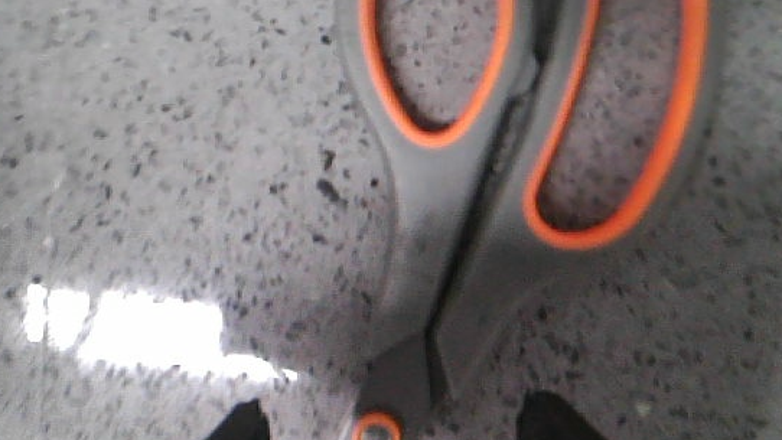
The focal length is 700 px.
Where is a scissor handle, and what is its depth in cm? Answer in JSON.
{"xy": [518, 251], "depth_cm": 14.2}
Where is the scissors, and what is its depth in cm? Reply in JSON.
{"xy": [468, 253], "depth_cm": 14.5}
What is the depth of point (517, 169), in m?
0.14
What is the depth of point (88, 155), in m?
0.16
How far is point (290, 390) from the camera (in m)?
0.16
